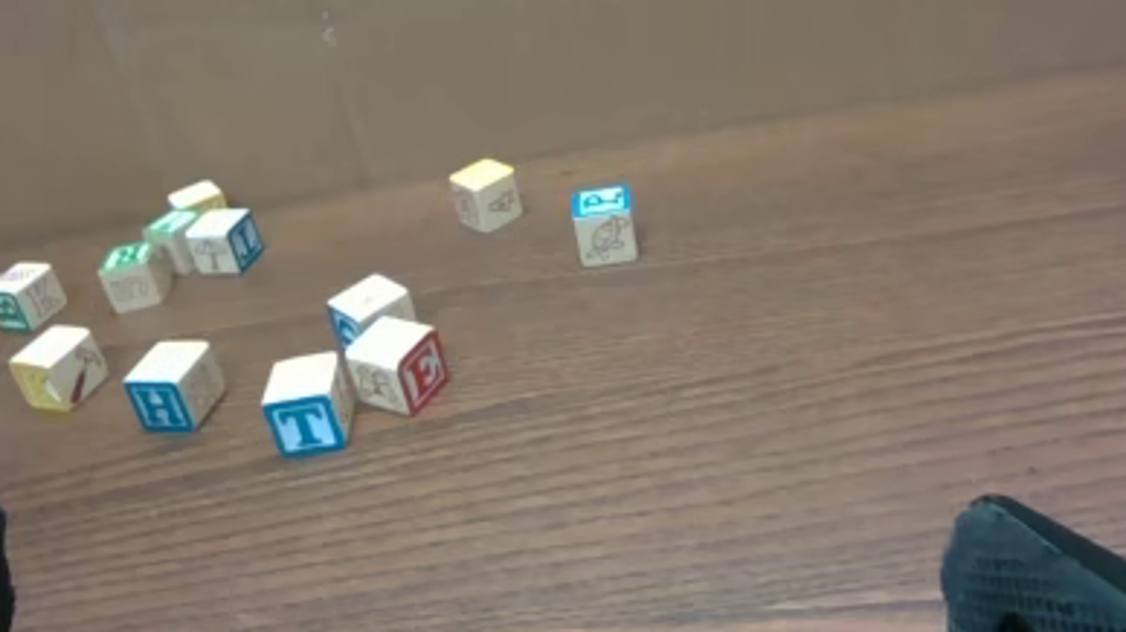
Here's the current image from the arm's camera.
(1) If the image were flipped vertically, which would be further left, the blue-faced cube at (x=306, y=395) or the cream cube at (x=59, y=366)?
Solution: the cream cube
(2) Does the left half of the photo contain more or less of the blue-faced cube at (x=306, y=395) than the right half?
Solution: more
(3) Which vertical line of a 3x3 composition grid lies closer to the cream cube at (x=59, y=366): left or right?
Solution: left
